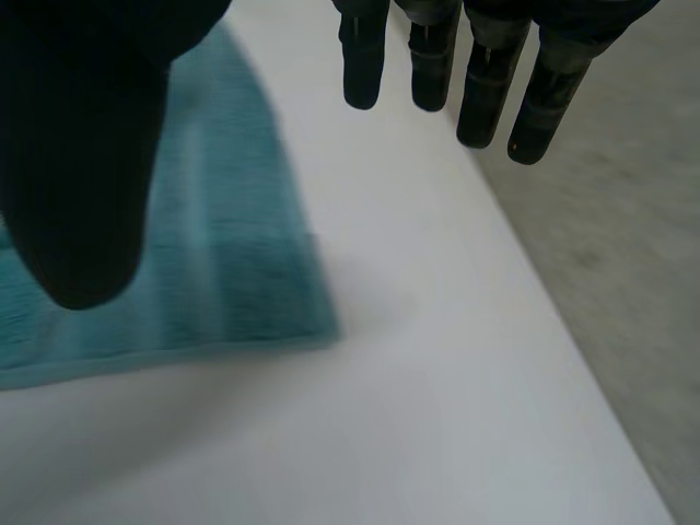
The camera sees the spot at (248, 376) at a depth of 25 cm.
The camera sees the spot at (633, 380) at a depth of 57 cm.
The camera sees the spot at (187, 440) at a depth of 21 cm.
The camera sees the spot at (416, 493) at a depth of 29 cm.
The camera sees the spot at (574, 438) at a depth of 47 cm.
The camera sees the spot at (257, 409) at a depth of 24 cm.
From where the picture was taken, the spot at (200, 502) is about 20 cm away.
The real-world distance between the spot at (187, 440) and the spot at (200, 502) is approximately 3 cm.
